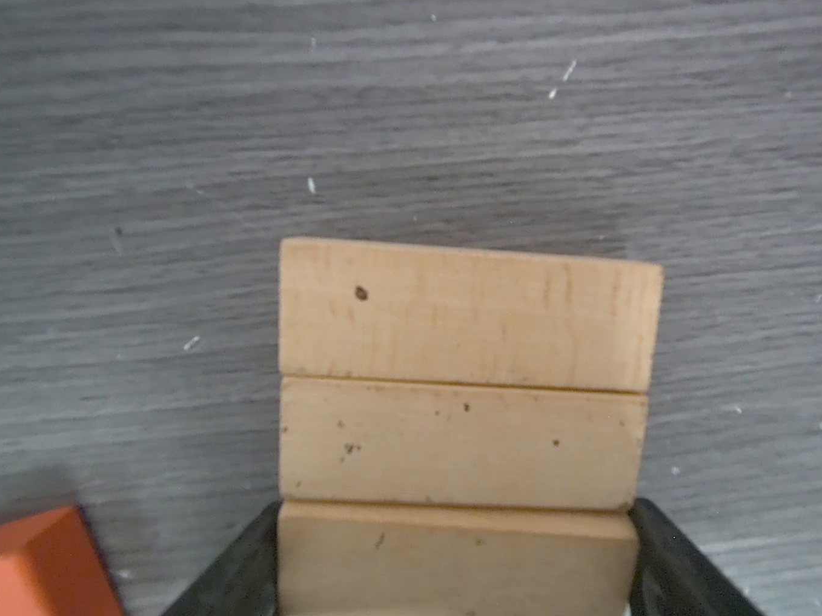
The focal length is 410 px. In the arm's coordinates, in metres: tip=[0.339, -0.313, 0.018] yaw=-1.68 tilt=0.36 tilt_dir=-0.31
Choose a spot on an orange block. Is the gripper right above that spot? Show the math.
Orange block: at (8, 604)
Where the gripper would land: (446, 530)
Error right in the image ≈ -0.089 m
Error up in the image ≈ -0.005 m
Image right, in the arm's axes = (cos(yaw), sin(yaw)) = (cos(-1.68), sin(-1.68)) = (-0.109, -0.994)
Image up, in the arm's axes = (-sin(yaw), cos(yaw)) = (0.994, -0.109)
Move = error right × image right + error up × image up = -0.089 × (-0.109, -0.994) + (-0.005) × (0.994, -0.109) = (0.005, 0.089) m
New position = tip + move = (0.339, -0.313) + (0.005, 0.089) = (0.344, -0.224) m
Distance to move = √(0.005² + 0.089²) = 0.089 m
Lined up (within 0.02 m)? 0.089 ≥ 0.02, so no
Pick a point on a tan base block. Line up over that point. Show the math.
Tan base block: at (384, 564)
Where the gripper would land: (446, 530)
Error right in the image ≈ -0.014 m
Error up in the image ≈ 0.001 m
Image right, in the arm's axes = (cos(yaw), sin(yaw)) = (cos(-1.68), sin(-1.68)) = (-0.109, -0.994)
Image up, in the arm's axes = (-sin(yaw), cos(yaw)) = (0.994, -0.109)
Move = error right × image right + error up × image up = -0.014 × (-0.109, -0.994) + 0.001 × (0.994, -0.109) = (0.003, 0.014) m
New position = tip + move = (0.339, -0.313) + (0.003, 0.014) = (0.342, -0.299) m
Distance to move = √(0.003² + 0.014²) = 0.014 m
Lined up already (within 0.02 m)? 0.014 < 0.02, so yes
